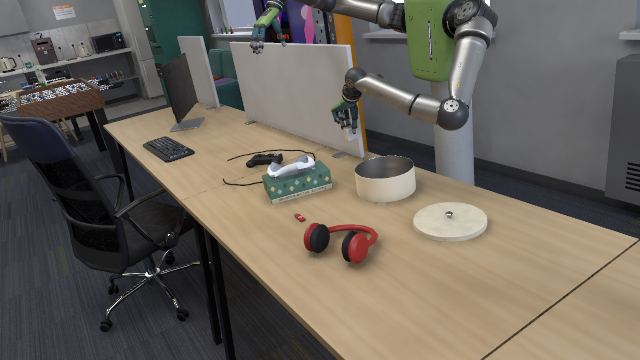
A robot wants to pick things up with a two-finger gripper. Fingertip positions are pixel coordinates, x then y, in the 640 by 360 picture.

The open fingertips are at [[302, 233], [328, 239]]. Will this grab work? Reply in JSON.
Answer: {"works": true}

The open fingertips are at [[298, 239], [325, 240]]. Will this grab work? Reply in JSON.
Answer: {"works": true}

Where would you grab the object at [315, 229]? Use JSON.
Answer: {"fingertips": [[300, 237], [332, 233]]}

